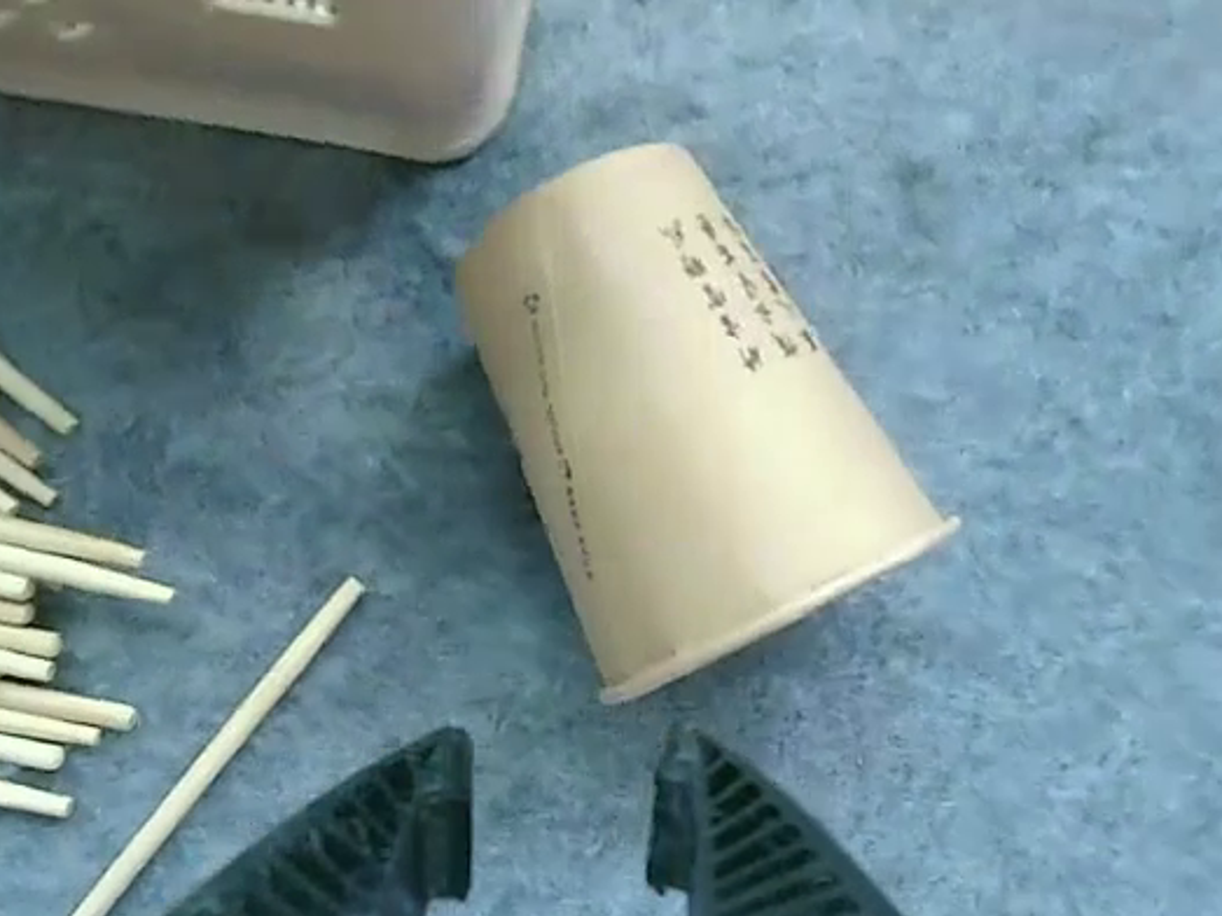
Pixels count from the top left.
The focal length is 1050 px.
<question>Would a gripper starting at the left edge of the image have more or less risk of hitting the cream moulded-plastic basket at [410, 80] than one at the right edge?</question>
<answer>more</answer>
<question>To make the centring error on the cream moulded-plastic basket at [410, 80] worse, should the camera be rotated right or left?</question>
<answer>right</answer>
